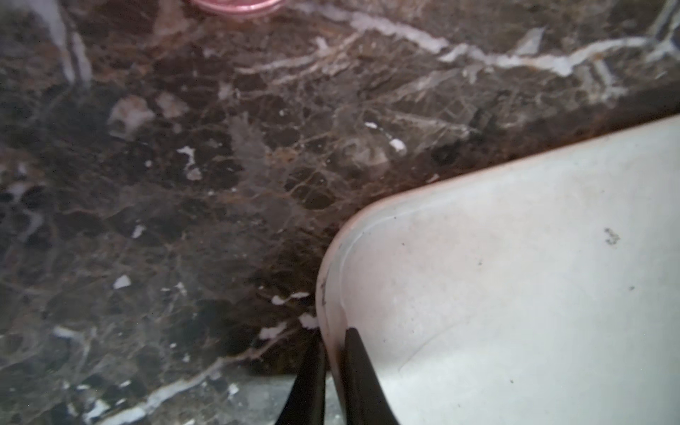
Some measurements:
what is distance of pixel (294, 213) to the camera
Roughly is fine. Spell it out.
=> nine centimetres
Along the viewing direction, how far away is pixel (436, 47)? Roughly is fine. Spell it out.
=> nine centimetres
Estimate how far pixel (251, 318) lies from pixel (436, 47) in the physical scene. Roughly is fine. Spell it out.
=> twelve centimetres
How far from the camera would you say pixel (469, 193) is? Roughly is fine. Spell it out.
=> nine centimetres
